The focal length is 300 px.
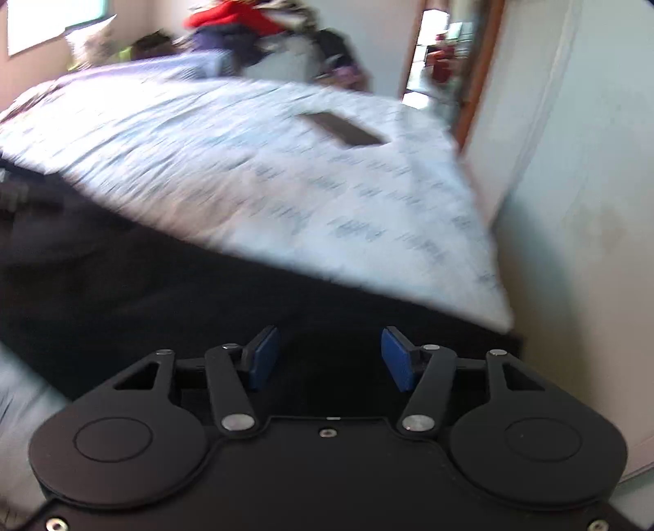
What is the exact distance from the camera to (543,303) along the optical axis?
0.476m

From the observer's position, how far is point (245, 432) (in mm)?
52

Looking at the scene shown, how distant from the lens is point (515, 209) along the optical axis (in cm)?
68.6

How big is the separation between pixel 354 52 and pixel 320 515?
8.713 ft

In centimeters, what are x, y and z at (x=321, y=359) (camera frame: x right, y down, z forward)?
(-0.5, 5.2, 16.0)

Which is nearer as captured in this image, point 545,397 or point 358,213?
point 545,397

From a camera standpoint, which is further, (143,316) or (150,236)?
(150,236)

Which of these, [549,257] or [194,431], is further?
[549,257]

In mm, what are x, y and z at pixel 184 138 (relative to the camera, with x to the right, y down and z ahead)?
(-208, -180, 369)

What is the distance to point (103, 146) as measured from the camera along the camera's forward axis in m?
0.353

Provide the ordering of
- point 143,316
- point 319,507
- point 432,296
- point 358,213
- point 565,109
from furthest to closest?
point 565,109
point 358,213
point 432,296
point 143,316
point 319,507

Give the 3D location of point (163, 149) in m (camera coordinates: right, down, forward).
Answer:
(-0.224, -0.155, 0.344)

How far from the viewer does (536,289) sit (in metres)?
0.515

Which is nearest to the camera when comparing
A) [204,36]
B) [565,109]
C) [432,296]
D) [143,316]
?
[143,316]

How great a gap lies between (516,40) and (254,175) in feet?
3.996

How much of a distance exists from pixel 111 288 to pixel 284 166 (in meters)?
0.218

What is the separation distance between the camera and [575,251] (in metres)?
0.399

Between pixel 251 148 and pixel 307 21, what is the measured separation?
2160mm

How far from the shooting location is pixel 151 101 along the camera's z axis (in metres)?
0.514

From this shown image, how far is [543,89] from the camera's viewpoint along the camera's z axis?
0.561 m

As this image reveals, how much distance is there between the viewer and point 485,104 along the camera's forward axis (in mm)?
1140

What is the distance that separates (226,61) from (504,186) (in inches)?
45.74

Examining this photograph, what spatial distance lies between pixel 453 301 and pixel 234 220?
185 mm
